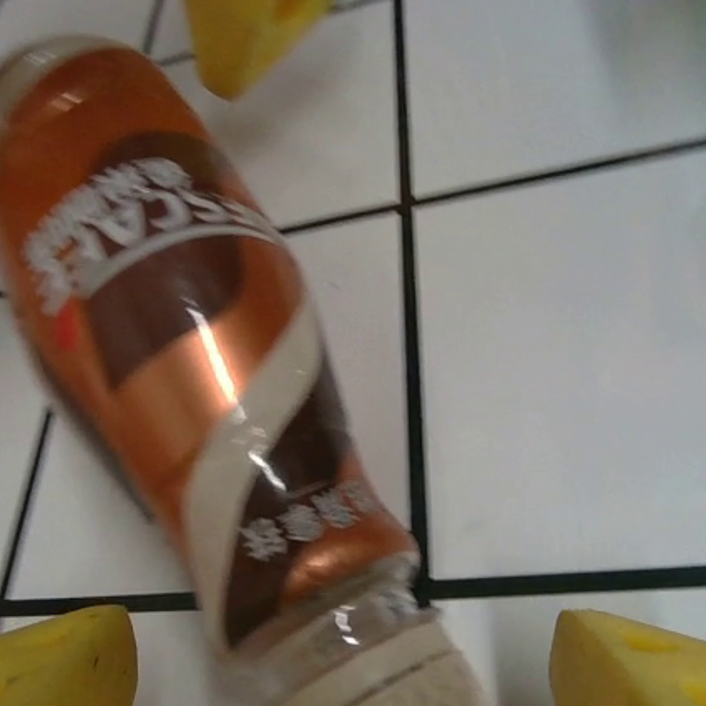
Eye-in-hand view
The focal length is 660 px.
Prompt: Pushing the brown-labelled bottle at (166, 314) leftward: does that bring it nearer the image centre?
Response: No.

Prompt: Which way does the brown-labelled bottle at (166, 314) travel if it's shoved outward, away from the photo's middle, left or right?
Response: Left.

